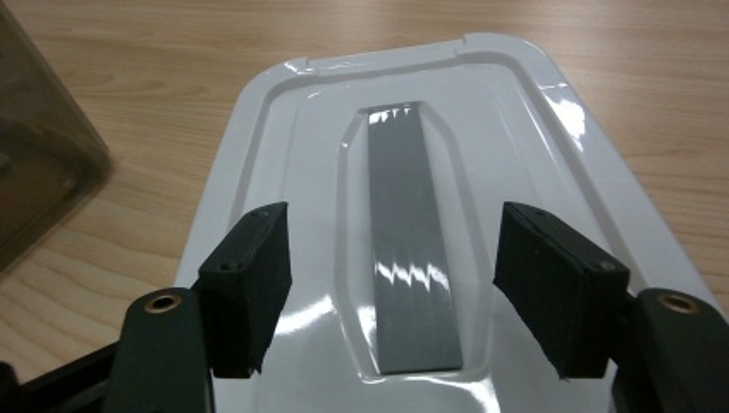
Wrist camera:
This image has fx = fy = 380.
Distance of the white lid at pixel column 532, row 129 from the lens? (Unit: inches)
6.8 inches
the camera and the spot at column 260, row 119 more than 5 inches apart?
yep
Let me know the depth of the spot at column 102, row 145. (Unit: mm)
196 millimeters
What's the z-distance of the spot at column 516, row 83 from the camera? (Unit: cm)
19.4 centimeters
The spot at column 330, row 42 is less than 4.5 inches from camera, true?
nope
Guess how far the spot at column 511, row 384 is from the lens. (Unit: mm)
103 millimeters
